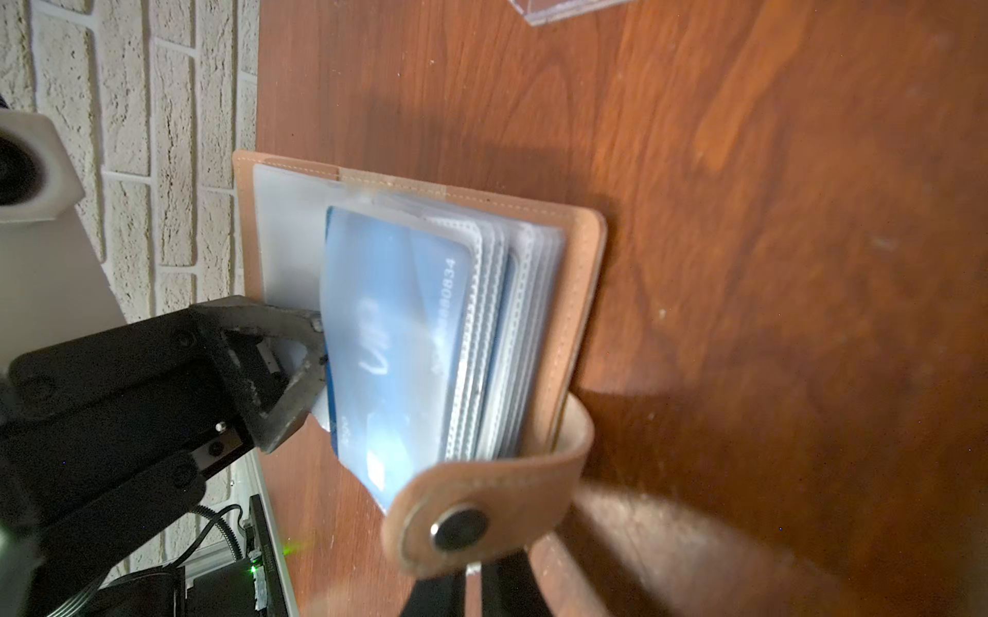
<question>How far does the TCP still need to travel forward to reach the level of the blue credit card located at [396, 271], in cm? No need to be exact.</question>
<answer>About 2 centimeters.</answer>
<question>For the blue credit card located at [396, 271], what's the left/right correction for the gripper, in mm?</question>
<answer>Around 22 millimeters left.</answer>
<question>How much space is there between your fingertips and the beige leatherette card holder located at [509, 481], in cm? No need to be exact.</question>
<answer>It measures 4 centimeters.</answer>
